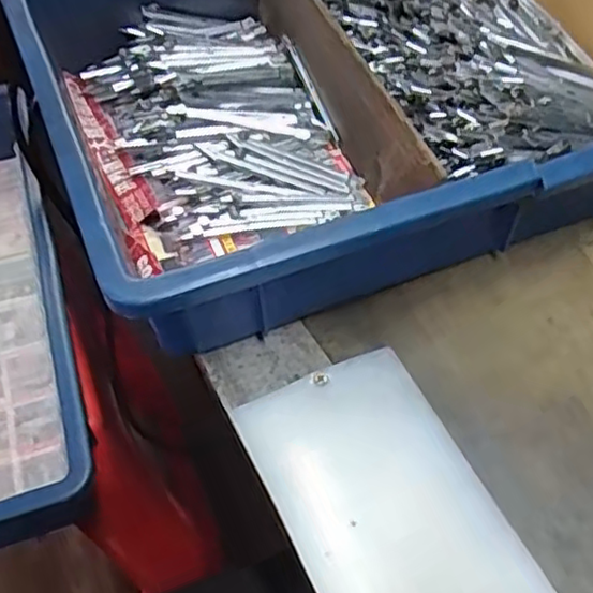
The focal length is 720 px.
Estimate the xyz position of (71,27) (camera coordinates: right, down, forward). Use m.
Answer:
(-0.145, -0.172, 0.497)

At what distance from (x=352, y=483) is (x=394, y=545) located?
3.5 cm

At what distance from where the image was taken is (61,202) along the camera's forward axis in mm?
629

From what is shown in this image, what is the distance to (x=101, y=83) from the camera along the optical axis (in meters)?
0.52

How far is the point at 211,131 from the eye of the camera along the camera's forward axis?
46.9 cm

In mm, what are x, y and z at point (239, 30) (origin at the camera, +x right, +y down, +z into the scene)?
(-38, -183, 527)

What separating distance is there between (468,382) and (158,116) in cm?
25.8

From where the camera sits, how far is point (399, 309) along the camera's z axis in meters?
0.40

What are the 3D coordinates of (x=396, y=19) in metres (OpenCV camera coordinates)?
(0.062, -0.165, 0.451)

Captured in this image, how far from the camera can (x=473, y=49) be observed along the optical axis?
1.329 feet

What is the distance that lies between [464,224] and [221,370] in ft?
0.49

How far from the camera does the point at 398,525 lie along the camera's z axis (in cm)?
32.2

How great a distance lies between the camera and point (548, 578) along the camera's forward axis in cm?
30.7

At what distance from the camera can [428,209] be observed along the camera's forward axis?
0.35 m

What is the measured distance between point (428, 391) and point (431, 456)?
44 mm

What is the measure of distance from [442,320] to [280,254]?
4.32 inches

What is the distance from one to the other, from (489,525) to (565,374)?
0.10m

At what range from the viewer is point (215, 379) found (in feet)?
1.26
